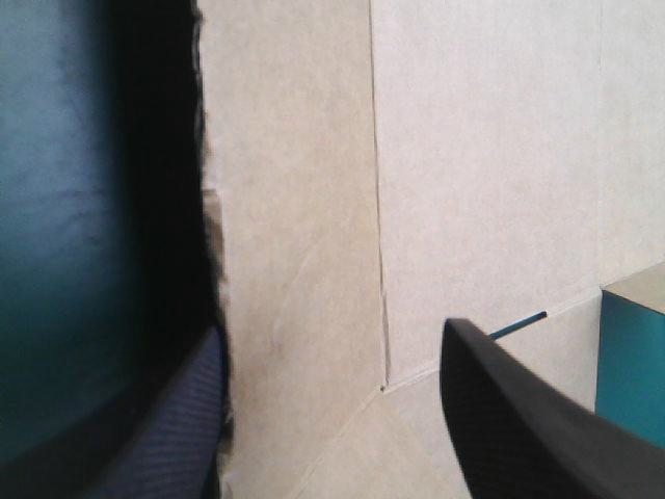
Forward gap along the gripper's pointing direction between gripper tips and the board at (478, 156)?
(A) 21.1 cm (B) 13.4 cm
B

